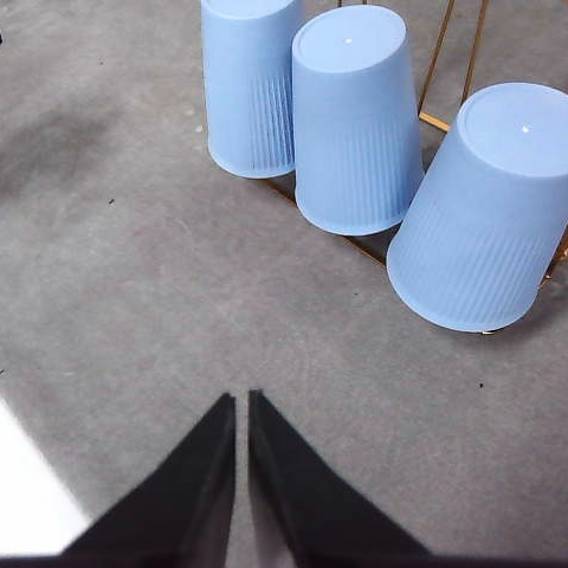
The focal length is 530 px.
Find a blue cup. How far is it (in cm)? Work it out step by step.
Position in the image: (470, 253)
Edges: (436, 323), (554, 88)
Size in pixels = √((554 - 436)² + (323 - 88)²) = 263 px
Real size ≈ 11.9 cm
Depth = focal length · real size / size in pixels = 530 · 11.9 / 263 = 24.0 cm
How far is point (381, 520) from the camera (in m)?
0.073
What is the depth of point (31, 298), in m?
0.399
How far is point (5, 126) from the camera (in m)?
0.504
